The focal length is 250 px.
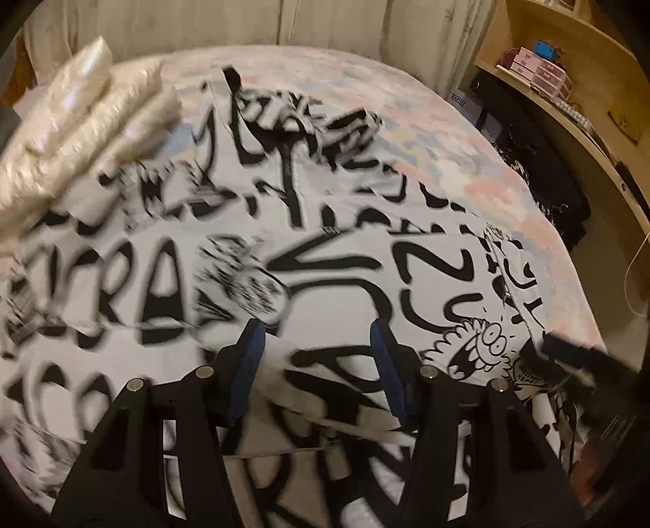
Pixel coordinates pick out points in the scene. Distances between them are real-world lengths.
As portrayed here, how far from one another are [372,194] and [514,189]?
1.452 feet

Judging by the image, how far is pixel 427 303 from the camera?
23.3 centimetres

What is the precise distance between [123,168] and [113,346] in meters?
0.199

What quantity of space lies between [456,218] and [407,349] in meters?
0.301

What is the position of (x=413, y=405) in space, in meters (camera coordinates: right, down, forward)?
(0.030, 0.046, 0.064)

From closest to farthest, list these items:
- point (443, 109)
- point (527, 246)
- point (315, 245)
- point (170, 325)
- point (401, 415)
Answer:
point (401, 415) → point (170, 325) → point (315, 245) → point (527, 246) → point (443, 109)

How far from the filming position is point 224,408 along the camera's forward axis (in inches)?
2.47

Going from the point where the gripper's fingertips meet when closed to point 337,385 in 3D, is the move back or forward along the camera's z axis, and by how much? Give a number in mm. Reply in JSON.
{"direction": "forward", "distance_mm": 43}

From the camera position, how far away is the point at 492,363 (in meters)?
0.202

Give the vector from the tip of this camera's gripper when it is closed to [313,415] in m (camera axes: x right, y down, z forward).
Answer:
(-0.004, 0.080, 0.026)

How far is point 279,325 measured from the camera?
193mm

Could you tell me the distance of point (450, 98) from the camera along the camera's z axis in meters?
1.061

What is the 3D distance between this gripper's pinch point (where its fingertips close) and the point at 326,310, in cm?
7.9

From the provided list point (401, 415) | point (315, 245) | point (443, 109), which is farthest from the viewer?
point (443, 109)

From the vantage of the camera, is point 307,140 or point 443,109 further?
point 443,109

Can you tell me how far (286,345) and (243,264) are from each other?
8.2 cm

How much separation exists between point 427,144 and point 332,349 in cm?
47.1

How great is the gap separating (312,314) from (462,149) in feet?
1.830

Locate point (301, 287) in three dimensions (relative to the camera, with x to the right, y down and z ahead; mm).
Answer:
(-15, 26, 217)

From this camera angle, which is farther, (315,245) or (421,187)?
(421,187)

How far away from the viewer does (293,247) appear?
0.240 meters

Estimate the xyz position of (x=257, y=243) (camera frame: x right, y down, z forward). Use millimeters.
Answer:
(-58, -14, 234)

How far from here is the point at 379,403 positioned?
0.168 metres

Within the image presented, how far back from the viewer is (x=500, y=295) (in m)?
0.257

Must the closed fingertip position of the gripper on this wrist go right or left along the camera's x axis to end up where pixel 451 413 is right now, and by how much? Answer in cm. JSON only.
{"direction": "right", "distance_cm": 3.8}

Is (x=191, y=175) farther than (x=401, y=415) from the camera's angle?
Yes

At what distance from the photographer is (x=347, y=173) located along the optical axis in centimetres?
31.7
